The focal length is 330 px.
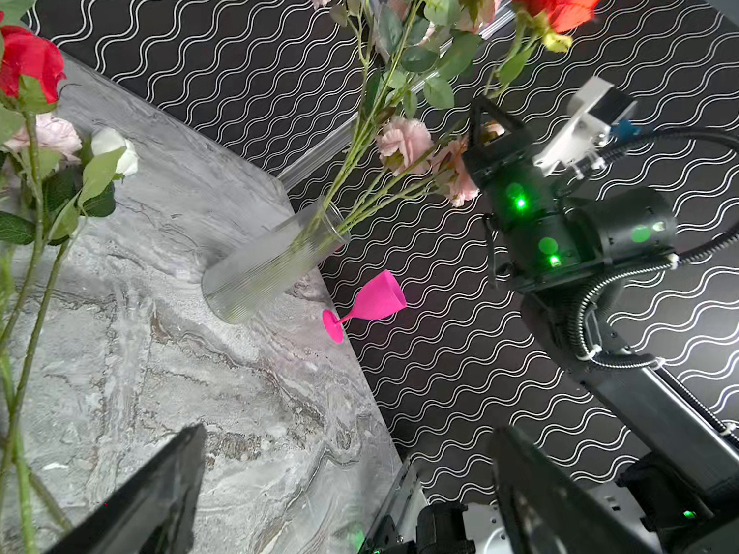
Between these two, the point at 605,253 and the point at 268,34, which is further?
the point at 268,34

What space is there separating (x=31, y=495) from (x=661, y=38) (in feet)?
3.50

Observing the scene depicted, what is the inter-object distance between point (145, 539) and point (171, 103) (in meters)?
0.69

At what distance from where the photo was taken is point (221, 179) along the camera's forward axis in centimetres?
60.9

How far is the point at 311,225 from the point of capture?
0.41 metres

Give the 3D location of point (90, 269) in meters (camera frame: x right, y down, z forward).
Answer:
(-0.277, -0.007, 0.311)

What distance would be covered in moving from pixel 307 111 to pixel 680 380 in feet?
2.89

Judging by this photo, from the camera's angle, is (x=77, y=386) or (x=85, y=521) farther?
(x=77, y=386)

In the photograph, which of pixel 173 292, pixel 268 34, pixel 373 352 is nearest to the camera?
pixel 173 292

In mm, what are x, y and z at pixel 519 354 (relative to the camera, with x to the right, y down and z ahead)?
(302, 144, 703)

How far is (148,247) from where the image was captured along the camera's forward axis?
1.264ft

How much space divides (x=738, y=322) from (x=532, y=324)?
51.0cm

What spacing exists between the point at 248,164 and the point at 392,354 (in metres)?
0.54

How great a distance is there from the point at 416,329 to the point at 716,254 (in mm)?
542

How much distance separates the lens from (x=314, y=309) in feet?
2.30

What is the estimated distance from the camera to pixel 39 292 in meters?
0.26

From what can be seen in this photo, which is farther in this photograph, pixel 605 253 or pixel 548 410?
pixel 548 410

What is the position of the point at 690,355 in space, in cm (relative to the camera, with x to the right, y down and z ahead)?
(54.9, 12.3, 61.1)

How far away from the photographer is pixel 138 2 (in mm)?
423

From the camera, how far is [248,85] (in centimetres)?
61.9

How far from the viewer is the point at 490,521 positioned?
43.7 centimetres

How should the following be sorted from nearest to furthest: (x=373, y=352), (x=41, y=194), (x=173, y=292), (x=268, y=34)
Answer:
(x=41, y=194) → (x=173, y=292) → (x=268, y=34) → (x=373, y=352)

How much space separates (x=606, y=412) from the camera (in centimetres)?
64.6
